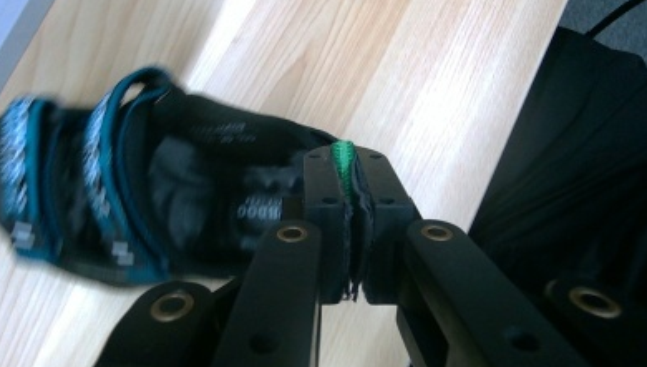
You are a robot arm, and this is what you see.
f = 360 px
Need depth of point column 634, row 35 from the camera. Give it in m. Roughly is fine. It's 0.85 m away.
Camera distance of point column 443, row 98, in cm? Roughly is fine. Depth: 20 cm.
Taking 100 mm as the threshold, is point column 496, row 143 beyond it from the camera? Yes
